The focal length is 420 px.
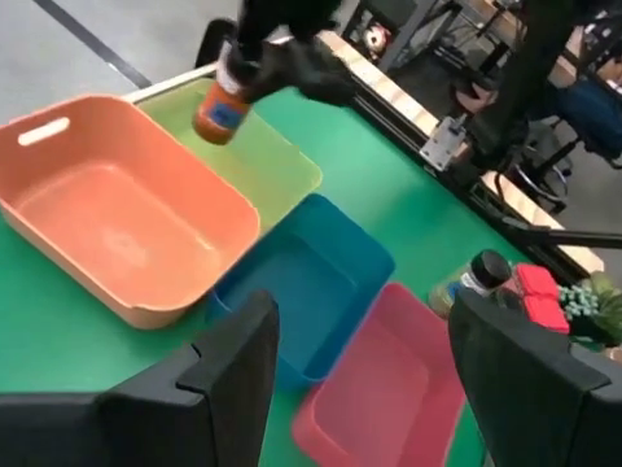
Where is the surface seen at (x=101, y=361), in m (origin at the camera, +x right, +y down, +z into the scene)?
(-0.171, 0.105, 0.346)

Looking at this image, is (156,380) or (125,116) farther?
(125,116)

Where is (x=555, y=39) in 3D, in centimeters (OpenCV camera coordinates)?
(28.2, -22.4, 47.4)

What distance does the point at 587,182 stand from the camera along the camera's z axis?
326.3 cm

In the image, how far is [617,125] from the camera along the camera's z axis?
221.5 centimetres

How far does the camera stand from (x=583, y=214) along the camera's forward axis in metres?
2.90

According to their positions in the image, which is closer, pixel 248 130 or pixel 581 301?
pixel 248 130

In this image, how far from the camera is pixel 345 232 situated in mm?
482

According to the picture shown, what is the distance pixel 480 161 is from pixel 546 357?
0.69 meters

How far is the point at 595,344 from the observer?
62.8 cm

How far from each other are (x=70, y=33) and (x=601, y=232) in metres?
2.00

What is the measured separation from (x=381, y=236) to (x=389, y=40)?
1.93 metres

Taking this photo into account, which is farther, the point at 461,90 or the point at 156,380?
the point at 461,90

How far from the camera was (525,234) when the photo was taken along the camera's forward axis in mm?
709

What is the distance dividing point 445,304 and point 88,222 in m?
0.41

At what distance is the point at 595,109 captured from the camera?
2.25m

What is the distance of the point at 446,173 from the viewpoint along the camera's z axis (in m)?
0.73
